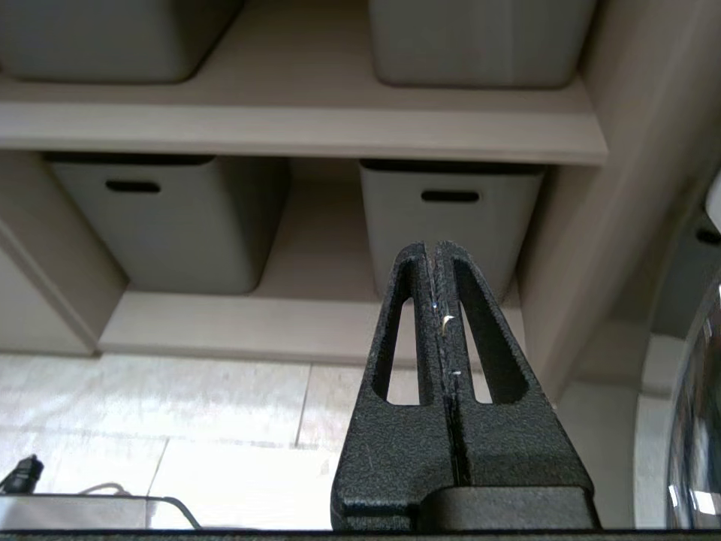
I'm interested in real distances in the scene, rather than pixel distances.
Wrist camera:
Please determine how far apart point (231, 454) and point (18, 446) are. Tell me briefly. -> roughly 33.4cm
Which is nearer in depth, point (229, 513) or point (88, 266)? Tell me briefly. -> I'd say point (229, 513).
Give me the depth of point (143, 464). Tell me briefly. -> About 74.7cm from the camera.
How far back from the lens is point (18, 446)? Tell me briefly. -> Roughly 77.7cm.
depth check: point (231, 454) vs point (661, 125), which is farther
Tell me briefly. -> I'd go with point (231, 454).
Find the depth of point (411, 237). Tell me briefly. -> The camera is 73.6cm from point (411, 237).
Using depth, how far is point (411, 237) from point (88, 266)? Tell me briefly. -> About 52.8cm, straight-line.
